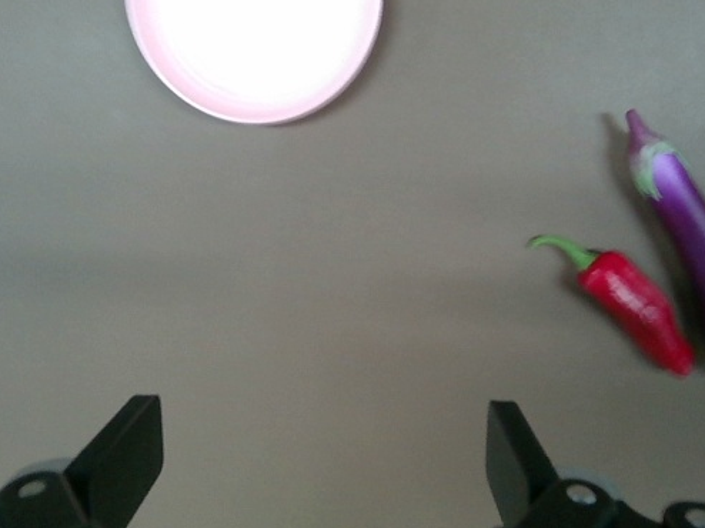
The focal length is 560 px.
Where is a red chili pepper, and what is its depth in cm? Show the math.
Location: (620, 287)
Edges: (565, 239), (694, 359)
Apparent span = sqrt((694 - 565)**2 + (359 - 239)**2) = 176 px
Real span ~ 15.0 cm
Distance = focal length * real span / apparent span = 560 * 15.0 / 176 = 47.7 cm
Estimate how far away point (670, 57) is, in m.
0.44
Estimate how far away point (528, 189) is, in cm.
46.6
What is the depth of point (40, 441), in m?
0.53
